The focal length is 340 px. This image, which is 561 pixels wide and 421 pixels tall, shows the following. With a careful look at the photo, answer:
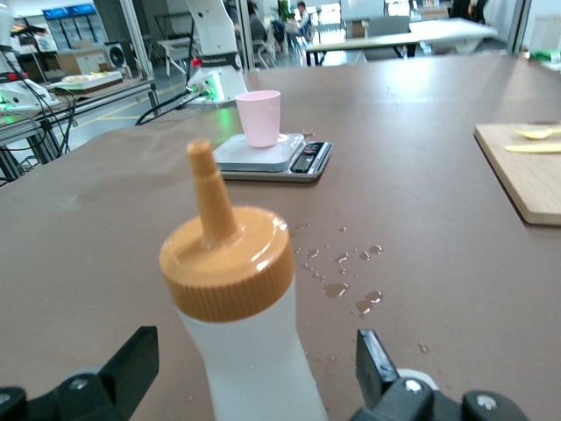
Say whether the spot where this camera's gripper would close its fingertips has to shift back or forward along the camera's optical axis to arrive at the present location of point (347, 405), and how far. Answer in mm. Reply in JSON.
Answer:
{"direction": "forward", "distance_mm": 68}

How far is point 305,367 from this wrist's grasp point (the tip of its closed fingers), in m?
0.033

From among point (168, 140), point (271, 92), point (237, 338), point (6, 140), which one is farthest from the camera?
point (6, 140)

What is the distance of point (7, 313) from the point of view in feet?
1.131

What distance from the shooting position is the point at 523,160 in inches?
19.53

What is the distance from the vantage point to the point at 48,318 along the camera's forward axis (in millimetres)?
333

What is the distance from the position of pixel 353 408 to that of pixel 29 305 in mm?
339

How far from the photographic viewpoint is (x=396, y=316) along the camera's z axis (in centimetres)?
29.4

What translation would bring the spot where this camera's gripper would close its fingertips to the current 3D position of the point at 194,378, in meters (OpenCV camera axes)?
(-0.058, 0.069, 0.097)

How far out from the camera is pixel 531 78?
1.006 m

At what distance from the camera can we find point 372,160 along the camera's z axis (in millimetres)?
593

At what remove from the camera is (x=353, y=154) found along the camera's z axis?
0.622 m

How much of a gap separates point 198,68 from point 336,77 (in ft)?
1.793

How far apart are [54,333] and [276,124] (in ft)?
1.387

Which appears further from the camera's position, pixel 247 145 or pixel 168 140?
pixel 168 140

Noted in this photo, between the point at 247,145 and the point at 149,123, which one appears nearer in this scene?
the point at 247,145

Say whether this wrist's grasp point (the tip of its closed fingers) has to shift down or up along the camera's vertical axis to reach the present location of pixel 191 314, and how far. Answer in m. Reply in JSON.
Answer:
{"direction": "up", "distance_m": 0.022}

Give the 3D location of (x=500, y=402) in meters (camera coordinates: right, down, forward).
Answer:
(0.061, 0.053, 0.093)

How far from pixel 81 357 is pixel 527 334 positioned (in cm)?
36.7

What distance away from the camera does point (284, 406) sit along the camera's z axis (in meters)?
0.163

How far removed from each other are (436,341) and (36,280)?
42.6 centimetres

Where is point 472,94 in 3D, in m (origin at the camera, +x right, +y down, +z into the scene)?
(0.514, -0.320, 0.913)

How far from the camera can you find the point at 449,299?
0.998 feet

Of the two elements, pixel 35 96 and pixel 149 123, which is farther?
pixel 35 96

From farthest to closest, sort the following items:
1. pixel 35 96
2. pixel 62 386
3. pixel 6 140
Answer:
pixel 35 96 > pixel 6 140 > pixel 62 386

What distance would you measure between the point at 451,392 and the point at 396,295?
9.6 centimetres

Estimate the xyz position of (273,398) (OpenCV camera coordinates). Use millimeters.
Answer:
(-5, 87, 156)
